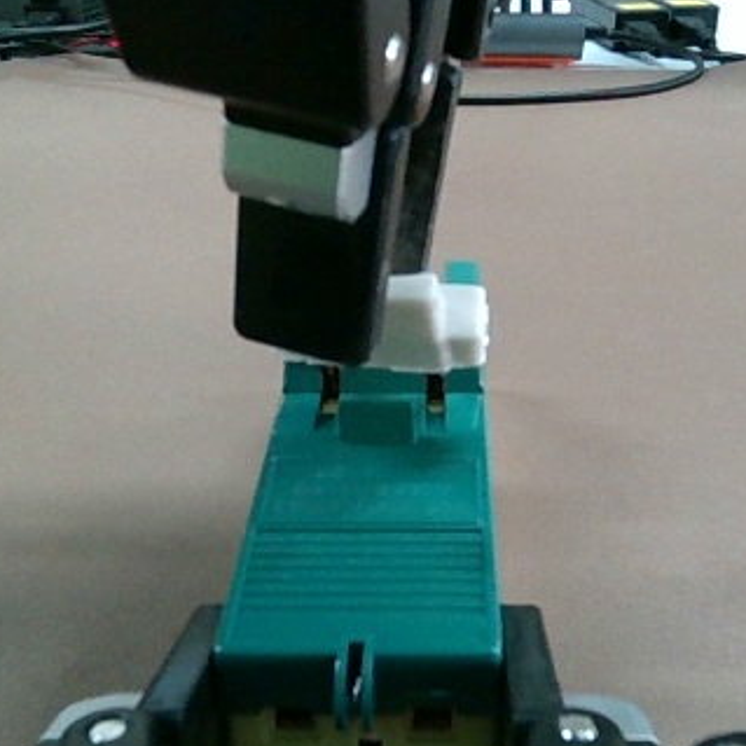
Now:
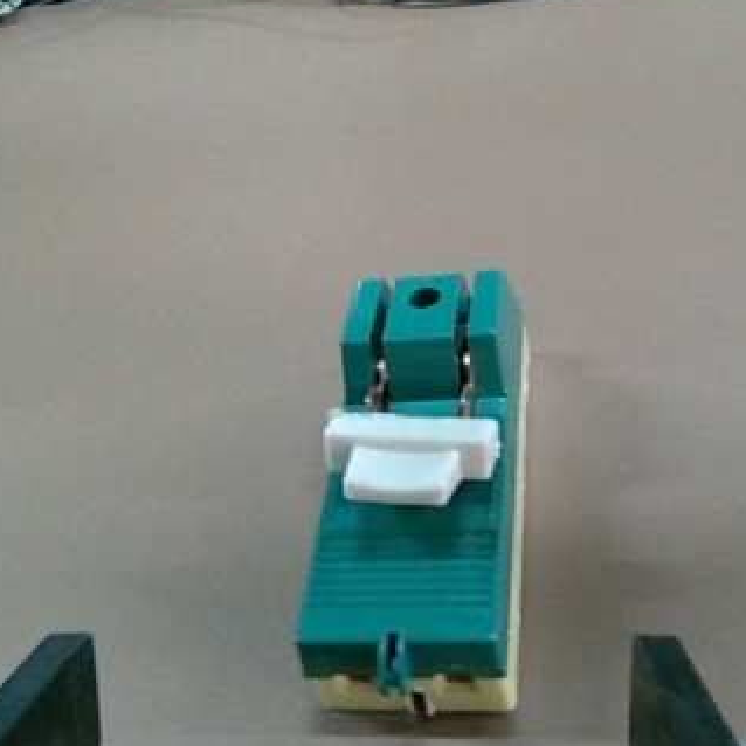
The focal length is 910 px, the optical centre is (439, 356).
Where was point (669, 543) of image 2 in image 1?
[667, 583]
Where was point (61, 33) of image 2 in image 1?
out of view
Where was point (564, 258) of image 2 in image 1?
[510, 309]
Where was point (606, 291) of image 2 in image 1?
[559, 340]
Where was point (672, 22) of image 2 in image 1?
[595, 134]
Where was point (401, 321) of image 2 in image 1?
hidden
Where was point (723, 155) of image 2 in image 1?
[663, 237]
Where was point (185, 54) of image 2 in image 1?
[86, 115]
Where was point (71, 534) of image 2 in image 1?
out of view
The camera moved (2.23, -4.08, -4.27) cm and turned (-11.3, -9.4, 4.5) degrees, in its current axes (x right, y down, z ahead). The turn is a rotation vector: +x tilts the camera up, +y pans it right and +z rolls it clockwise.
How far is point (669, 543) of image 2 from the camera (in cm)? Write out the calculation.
Same point in image 1: (667, 583)
Lens distortion: small
With the camera's turn undone = (667, 583) rotated by (11.3, 9.4, -4.5) degrees = (836, 381)
Parallax in x = 836 - 669 = 167 px
Pixels from centre = 836 - 439 = 397 px
Depth = (focal length * move right - pixels from centre * move ahead) / parallax = (910 * 2.23 - 397 * (-4.27)) / 167 = (2029.3 - (-1695.19)) / 167 = 3724.49 / 167 = 22.3 cm
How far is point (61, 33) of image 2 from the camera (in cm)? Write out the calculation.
Same point in image 1: out of view, so can't triangulate
Depth by eye ~ 60.5 cm
